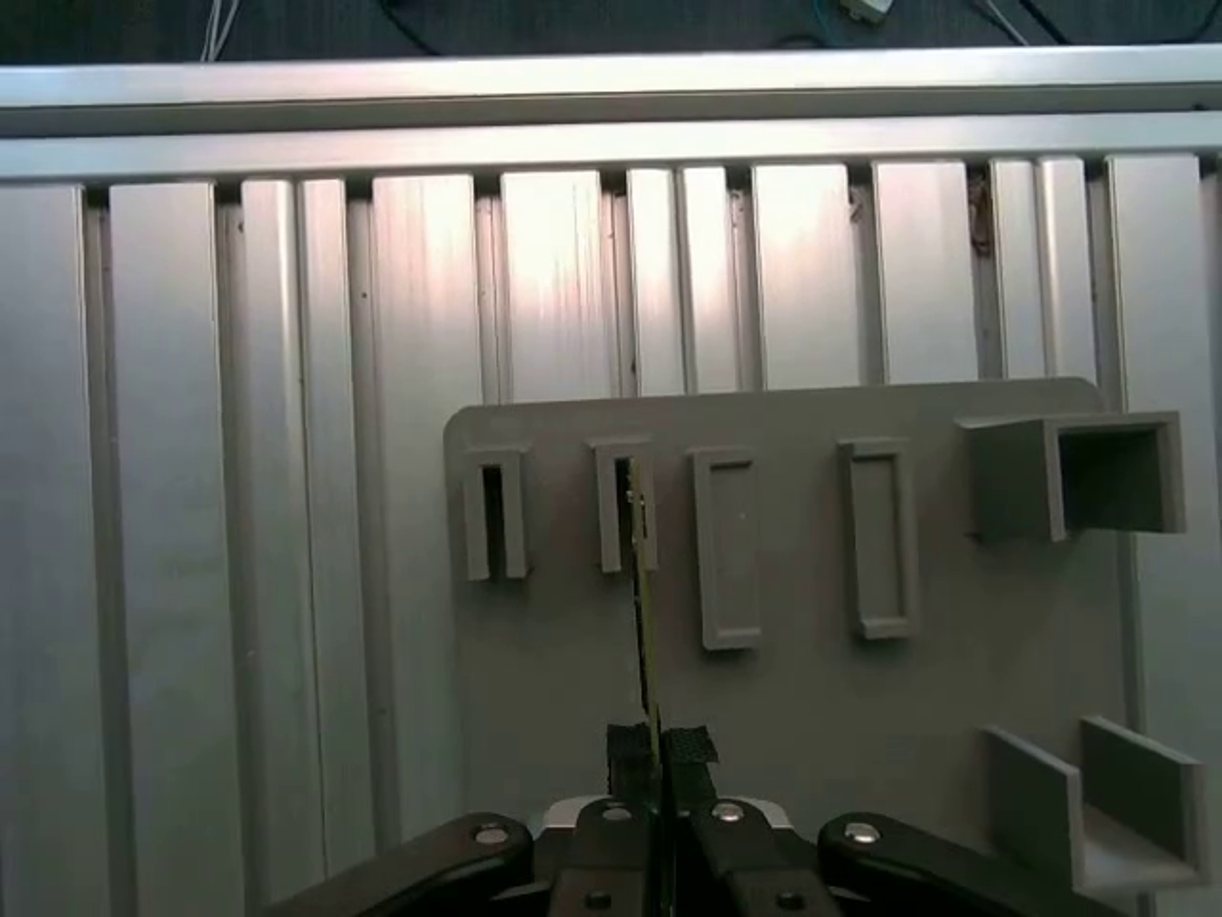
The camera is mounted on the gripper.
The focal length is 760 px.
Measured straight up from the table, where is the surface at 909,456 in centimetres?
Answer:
about 1.7 cm
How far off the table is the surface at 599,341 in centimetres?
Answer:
about 0.0 cm
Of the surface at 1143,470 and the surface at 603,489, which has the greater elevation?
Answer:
the surface at 1143,470
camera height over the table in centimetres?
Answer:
about 23.6 cm
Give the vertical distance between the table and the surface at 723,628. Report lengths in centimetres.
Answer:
about 1.5 cm
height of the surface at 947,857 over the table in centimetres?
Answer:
about 13.6 cm
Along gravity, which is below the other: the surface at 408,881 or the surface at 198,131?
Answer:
the surface at 198,131
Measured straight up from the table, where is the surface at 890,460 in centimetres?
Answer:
about 1.5 cm
